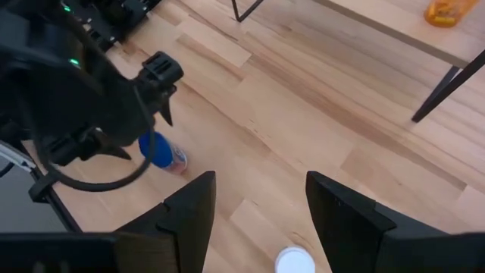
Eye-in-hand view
Operator: Report the distance the orange bottle lies ahead of the fingertips along the gripper's heading. Measure in centimetres. Tell me briefly.
Robot: Looks like 21.5 centimeters.
Operator: The orange bottle is the target. How far do I shift sideways and vertically to align in centimetres? Tell me briefly.
Robot: It needs 22.3 centimeters right and 9.2 centimeters up.
Operator: Tell me how to nudge the arm so it's aiming right at the white cap. Measure in centimetres. Tell me briefly.
Robot: Needs 5.3 centimeters right and 17.3 centimeters down to point at the white cap.
Operator: How far into the scene is the white cap, counting from the camera in centimetres? Tell me briefly.
Robot: Approximately 27.8 centimeters.
